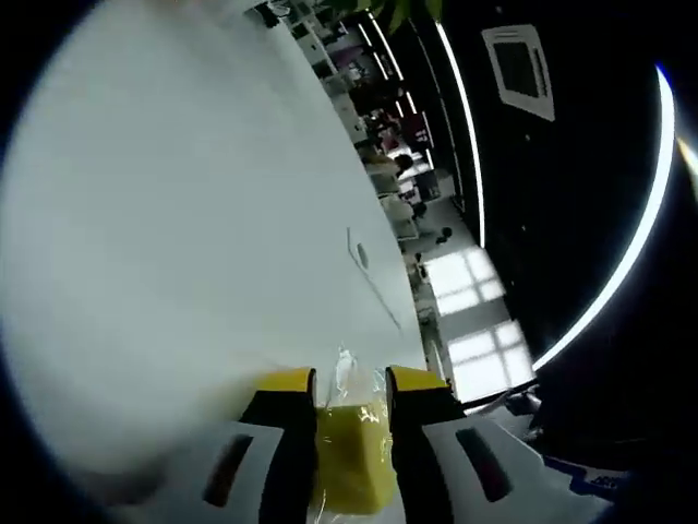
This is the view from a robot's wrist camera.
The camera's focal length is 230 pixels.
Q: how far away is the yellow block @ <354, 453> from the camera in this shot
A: ~8.6 centimeters.
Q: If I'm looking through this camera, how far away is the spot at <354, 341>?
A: ~22.7 centimeters.
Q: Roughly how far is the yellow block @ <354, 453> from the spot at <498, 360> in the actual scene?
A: ~530.8 centimeters.
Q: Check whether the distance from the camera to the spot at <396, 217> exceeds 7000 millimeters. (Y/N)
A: N.
